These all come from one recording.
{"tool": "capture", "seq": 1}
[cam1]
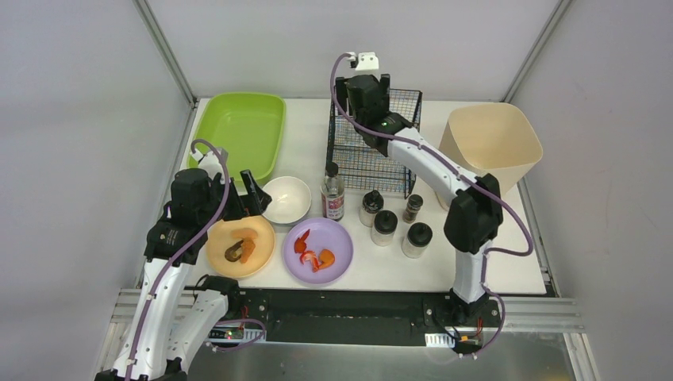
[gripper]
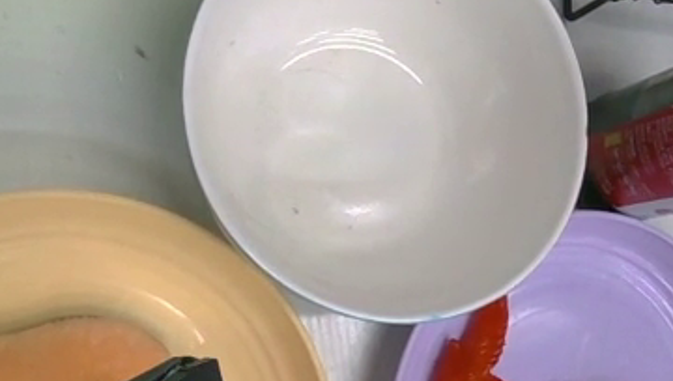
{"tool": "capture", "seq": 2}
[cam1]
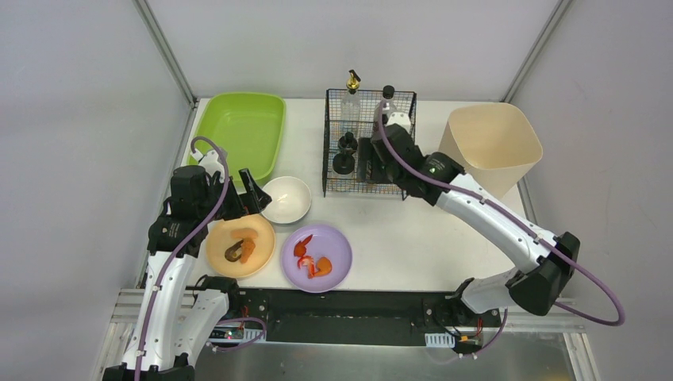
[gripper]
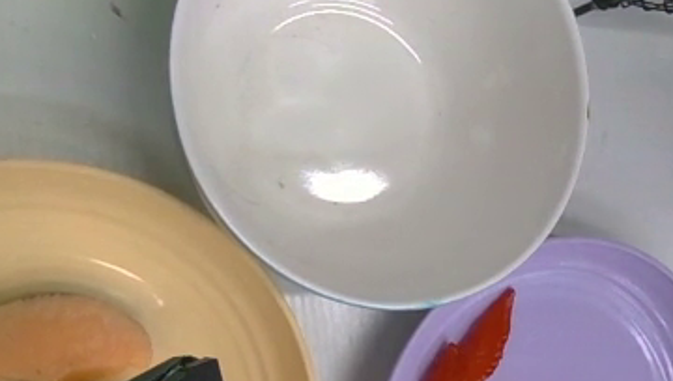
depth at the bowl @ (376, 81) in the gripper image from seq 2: 34.8 cm
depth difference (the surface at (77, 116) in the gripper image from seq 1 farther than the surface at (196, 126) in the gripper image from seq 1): 5.5 cm
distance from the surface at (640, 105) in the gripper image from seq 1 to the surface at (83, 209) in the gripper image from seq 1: 22.6 cm
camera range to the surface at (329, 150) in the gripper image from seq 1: 35.2 cm
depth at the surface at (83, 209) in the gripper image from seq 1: 30.9 cm
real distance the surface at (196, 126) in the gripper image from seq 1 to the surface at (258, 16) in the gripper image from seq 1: 6.1 cm
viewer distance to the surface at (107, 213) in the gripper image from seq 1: 31.2 cm
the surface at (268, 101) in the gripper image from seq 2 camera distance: 33.4 cm
